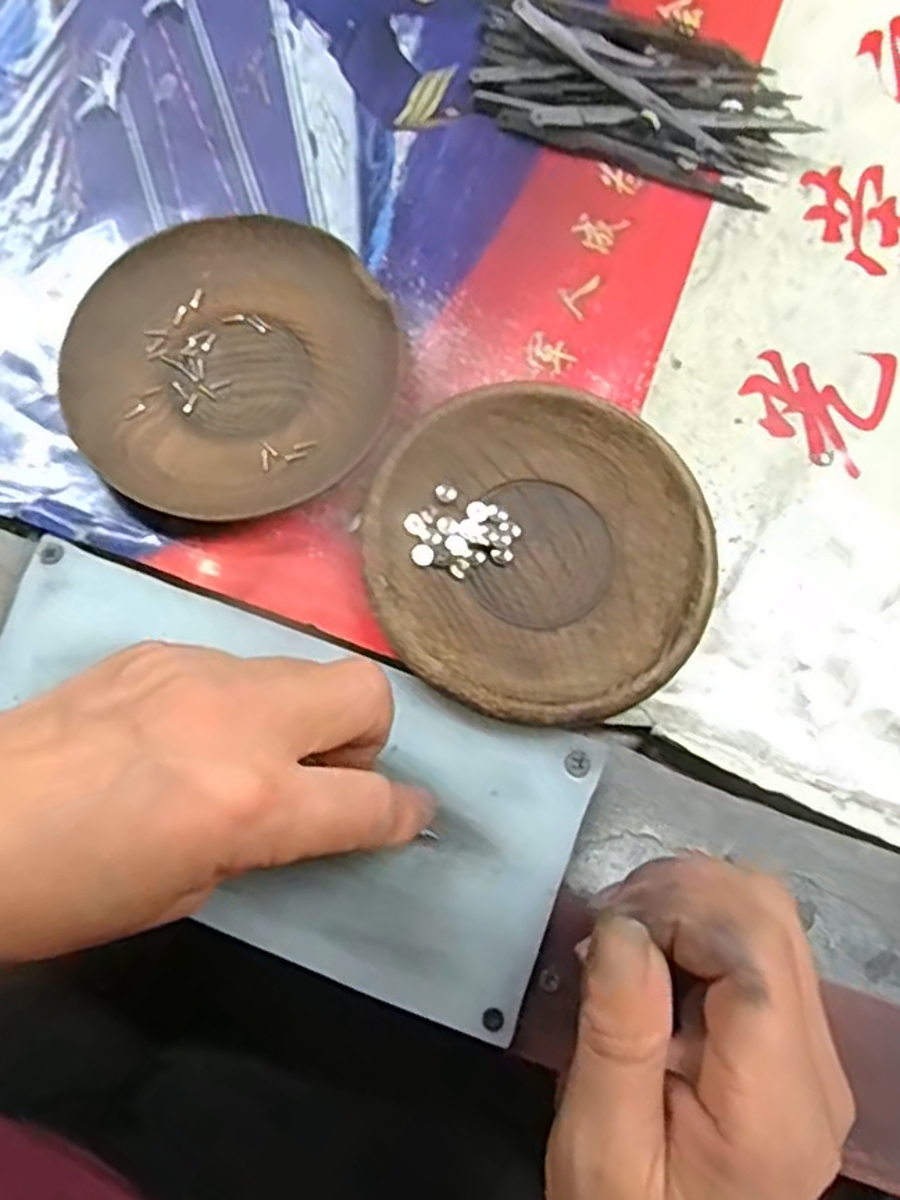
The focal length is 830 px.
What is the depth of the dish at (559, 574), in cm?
27.6
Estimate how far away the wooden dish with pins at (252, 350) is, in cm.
29.5
